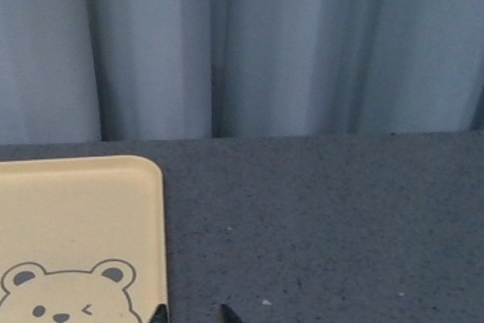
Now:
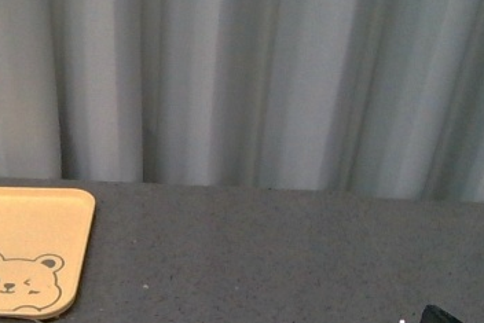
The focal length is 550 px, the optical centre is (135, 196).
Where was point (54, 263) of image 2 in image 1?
[121, 273]
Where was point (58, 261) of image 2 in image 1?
[126, 271]
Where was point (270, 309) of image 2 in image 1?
out of view
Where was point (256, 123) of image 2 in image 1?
[369, 43]
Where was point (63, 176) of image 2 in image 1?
[104, 137]
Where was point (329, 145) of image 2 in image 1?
[478, 66]
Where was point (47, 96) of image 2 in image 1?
[77, 27]
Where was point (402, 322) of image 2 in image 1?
out of view
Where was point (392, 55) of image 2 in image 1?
out of view
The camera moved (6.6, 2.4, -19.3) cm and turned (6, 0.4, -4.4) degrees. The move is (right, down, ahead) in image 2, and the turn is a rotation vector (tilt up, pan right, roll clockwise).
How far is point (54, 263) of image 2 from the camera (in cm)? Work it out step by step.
Match in image 1: (121, 273)
Lens distortion: small
Without the rotation = (121, 273) rotated by (-6, -0.4, 4.4) degrees = (109, 331)
Disparity in y = 331 - 263 = 68 px
Pixels from centre = 331 - 196 = 135 px
Depth = (focal length · move down - pixels from centre · move ahead) / disparity = (550 · 2.4 - 135 · (-19.3)) / 68 = (1320 - (-2605.5)) / 68 = 3925.5 / 68 = 57.7 cm
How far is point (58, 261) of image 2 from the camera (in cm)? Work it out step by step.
Match in image 1: (126, 271)
Lens distortion: small
Without the rotation = (126, 271) rotated by (-6, -0.4, 4.4) degrees = (114, 330)
Disparity in y = 330 - 261 = 69 px
Pixels from centre = 330 - 196 = 134 px
Depth = (focal length · move down - pixels from centre · move ahead) / disparity = (550 · 2.4 - 134 · (-19.3)) / 69 = (1320 - (-2586.2)) / 69 = 3906.2 / 69 = 56.6 cm
